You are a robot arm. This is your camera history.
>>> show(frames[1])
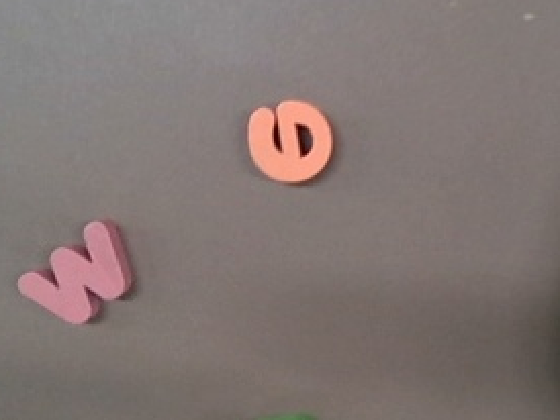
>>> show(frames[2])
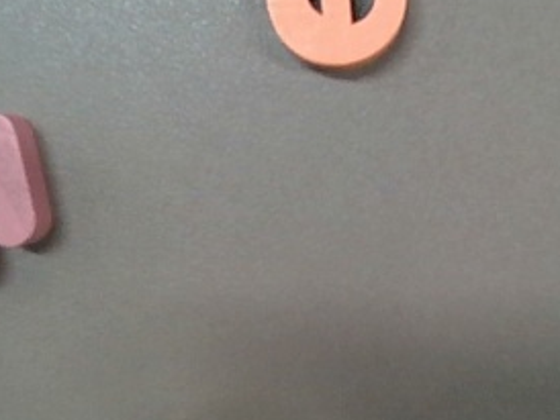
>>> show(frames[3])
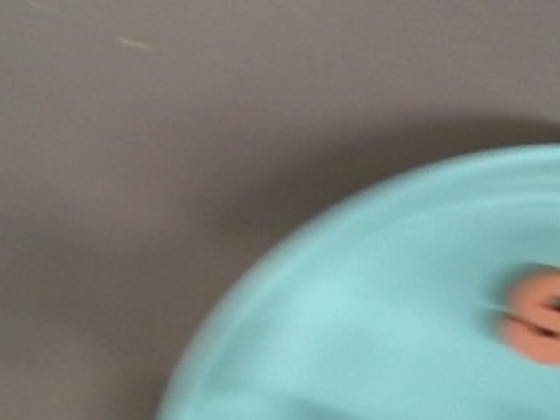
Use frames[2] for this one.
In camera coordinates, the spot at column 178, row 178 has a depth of 16 cm.
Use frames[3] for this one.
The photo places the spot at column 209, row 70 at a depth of 20 cm.
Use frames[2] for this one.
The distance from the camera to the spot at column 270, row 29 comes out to 15 cm.
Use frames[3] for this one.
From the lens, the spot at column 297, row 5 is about 19 cm away.
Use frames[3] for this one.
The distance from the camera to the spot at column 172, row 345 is 22 cm.
